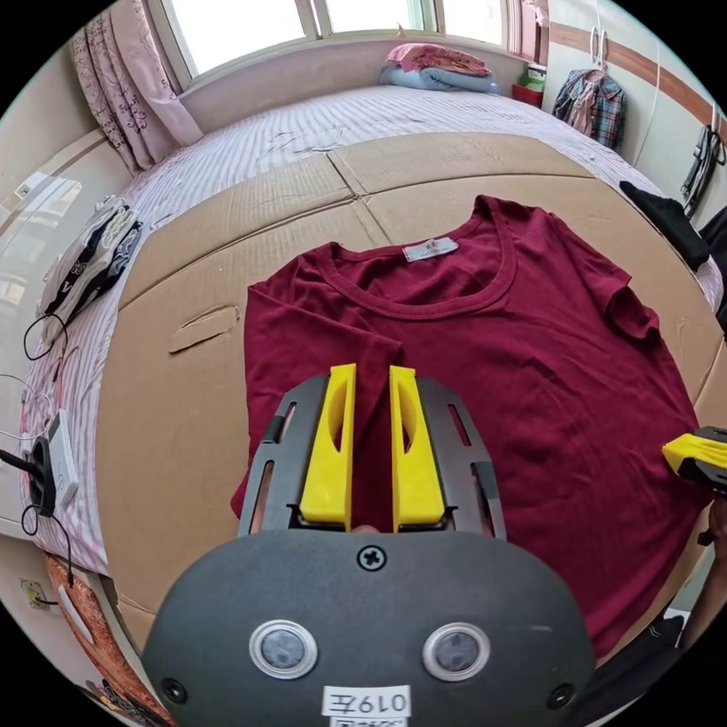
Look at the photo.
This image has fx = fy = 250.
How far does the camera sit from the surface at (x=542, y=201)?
Around 29.5 cm
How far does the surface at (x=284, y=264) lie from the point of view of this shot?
Around 28.4 cm
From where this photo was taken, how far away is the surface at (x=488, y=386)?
Around 18.3 cm
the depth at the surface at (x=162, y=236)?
Around 40.2 cm
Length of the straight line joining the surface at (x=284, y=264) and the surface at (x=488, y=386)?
Around 26.4 cm
